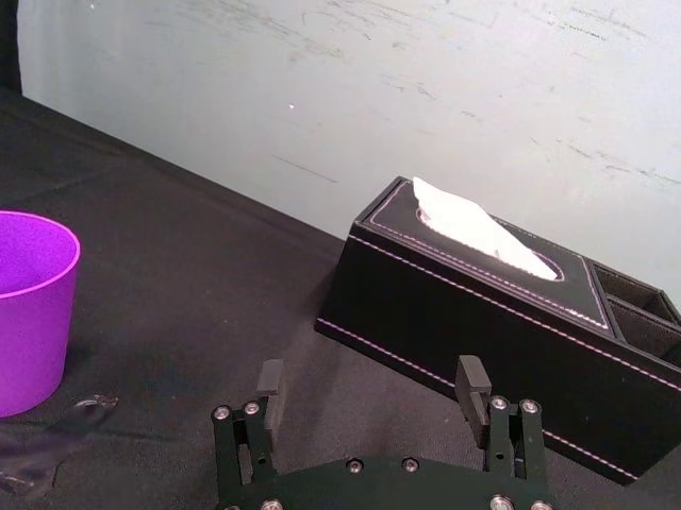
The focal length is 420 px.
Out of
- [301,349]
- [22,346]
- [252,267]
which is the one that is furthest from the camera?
[252,267]

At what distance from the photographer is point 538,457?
139mm

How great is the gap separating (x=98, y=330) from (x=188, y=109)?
584 millimetres

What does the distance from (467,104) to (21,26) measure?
826 millimetres

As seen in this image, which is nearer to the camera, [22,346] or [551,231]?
[22,346]

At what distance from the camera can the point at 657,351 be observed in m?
0.296

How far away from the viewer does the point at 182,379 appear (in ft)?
0.797

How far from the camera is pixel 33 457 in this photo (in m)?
0.185

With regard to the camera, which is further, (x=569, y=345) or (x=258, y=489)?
(x=569, y=345)

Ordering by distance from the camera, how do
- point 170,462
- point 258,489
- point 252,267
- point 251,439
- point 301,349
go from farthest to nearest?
point 252,267, point 301,349, point 170,462, point 251,439, point 258,489

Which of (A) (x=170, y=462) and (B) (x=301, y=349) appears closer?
(A) (x=170, y=462)

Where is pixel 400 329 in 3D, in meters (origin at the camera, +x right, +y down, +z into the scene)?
(0.038, 0.047, 0.287)

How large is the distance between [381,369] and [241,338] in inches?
3.99

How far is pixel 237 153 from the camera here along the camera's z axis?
0.734m

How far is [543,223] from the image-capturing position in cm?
60.9

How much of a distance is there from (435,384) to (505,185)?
40.3 centimetres

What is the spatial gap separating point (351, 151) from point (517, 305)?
0.468m

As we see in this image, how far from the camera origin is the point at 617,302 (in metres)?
0.297

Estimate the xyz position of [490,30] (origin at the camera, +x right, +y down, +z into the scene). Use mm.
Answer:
(186, -298, 534)

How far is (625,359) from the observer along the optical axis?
239 mm

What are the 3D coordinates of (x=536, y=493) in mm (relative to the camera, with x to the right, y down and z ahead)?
(52, 63, 113)

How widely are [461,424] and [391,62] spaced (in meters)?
0.499

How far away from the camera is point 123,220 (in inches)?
13.88
